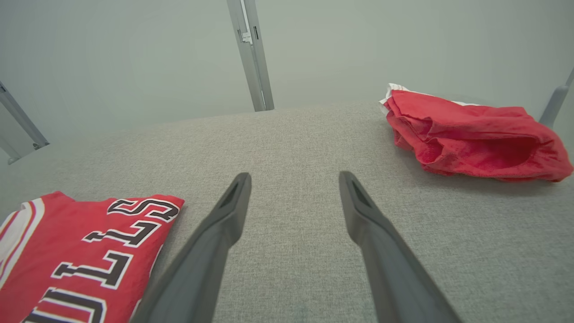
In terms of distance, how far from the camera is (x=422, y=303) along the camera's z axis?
0.178 ft

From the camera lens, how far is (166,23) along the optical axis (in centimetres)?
60.8

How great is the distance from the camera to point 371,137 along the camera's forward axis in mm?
306

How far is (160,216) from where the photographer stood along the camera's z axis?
0.207 metres

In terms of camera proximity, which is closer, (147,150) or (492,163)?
(492,163)

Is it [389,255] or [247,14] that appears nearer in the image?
[389,255]

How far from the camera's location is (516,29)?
542mm

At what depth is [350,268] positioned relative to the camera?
175 mm

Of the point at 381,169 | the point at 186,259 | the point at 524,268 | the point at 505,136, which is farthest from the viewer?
the point at 381,169

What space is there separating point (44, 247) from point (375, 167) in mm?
332

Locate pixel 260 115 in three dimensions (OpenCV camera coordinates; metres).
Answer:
(-0.049, -0.087, 0.417)

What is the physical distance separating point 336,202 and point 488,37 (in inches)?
27.86

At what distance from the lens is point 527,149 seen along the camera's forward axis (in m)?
0.192

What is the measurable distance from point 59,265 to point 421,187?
33.1 cm

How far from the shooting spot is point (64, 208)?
22.0 cm

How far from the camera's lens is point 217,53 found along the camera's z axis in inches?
25.63

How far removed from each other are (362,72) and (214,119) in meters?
0.466

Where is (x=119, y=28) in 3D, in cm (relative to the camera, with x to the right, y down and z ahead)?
(-48.7, -38.4, 61.8)

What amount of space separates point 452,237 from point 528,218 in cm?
7.6

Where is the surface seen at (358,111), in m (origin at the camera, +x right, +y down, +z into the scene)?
(0.124, -0.084, 0.378)

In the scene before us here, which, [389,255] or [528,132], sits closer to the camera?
[389,255]

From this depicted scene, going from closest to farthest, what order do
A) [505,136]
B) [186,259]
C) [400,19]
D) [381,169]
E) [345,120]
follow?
[186,259] < [505,136] < [381,169] < [345,120] < [400,19]

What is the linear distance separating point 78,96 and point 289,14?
77.1 centimetres
